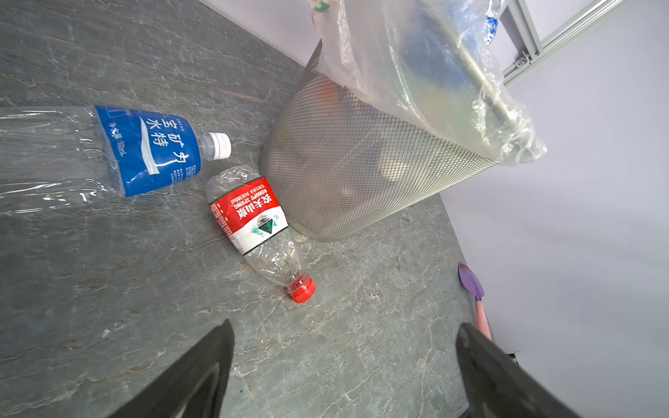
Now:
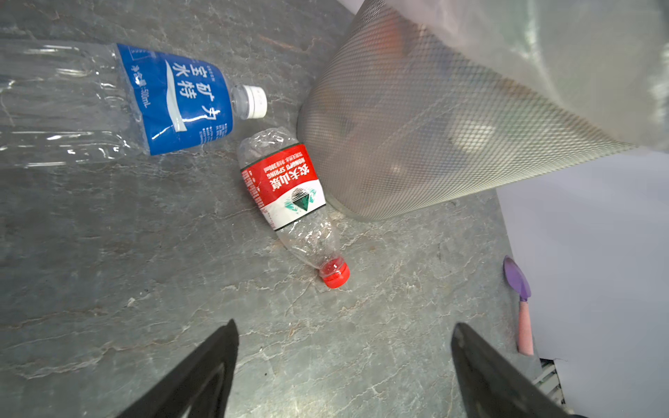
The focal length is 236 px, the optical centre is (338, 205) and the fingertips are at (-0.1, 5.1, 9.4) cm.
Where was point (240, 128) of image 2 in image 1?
[207, 168]
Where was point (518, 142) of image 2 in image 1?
[426, 163]
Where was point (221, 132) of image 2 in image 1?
[191, 173]
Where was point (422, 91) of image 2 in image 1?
[353, 130]
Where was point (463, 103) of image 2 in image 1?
[381, 138]
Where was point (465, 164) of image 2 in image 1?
[396, 182]
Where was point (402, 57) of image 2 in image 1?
[337, 103]
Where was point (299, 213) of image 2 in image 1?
[264, 236]
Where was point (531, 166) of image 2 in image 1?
[440, 180]
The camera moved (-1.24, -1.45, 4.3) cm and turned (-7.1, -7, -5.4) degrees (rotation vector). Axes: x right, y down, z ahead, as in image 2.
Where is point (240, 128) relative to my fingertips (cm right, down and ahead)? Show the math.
Same point in image 1: (207, 168)
Lens distortion: small
With the camera's turn undone = (207, 168) rotated by (7.1, 7, 5.4) degrees = (244, 130)
Shift in x = 244 - 240 = 4 px, too small to triangulate
Depth by eye ~ 27.2 cm
Right of the camera ~ -11.4 cm
Down from the camera ~ -8.4 cm
Offset = (right, down, depth) - fingertips = (-11.4, -8.4, 27.2) - (-0.1, 5.1, 9.4) = (-11.3, -13.5, 17.8) cm
Would the fingertips close on that exact spot? no
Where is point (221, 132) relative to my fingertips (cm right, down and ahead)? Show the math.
Same point in image 1: (191, 173)
Lens distortion: small
With the camera's turn undone = (191, 173) rotated by (7.1, 7, 5.4) degrees = (230, 134)
Shift in x = 230 - 221 = 9 px, too small to triangulate
Depth by eye ~ 22.2 cm
Right of the camera ~ -11.1 cm
Down from the camera ~ -6.4 cm
Offset = (right, down, depth) - fingertips = (-11.1, -6.4, 22.2) - (-0.1, 5.1, 9.4) = (-11.0, -11.5, 12.8) cm
Would the fingertips close on that exact spot? no
